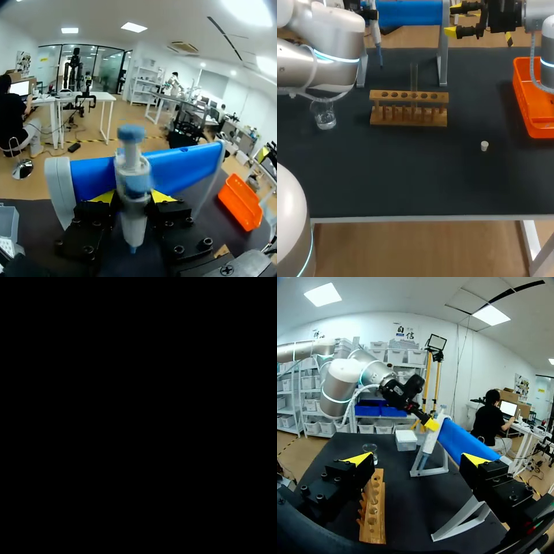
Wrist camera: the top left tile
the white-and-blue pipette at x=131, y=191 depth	0.10 meters
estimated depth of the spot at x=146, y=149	2.07 meters
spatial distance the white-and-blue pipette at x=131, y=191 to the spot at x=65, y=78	2.97 meters
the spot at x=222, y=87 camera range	4.13 meters
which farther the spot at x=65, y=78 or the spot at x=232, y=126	the spot at x=232, y=126
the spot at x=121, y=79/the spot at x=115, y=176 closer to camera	the spot at x=115, y=176
